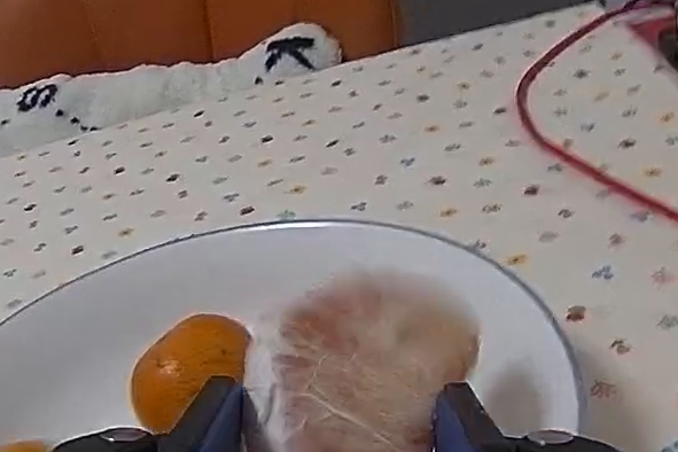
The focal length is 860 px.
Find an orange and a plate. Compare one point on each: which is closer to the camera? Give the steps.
Orange: pixel (201, 349), depth ~ 24.5 cm
Plate: pixel (47, 375), depth ~ 27.9 cm
Depths: 24.5 < 27.9
Closer: orange
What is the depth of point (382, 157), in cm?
41.9
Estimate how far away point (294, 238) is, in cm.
29.7
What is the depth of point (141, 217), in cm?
42.4
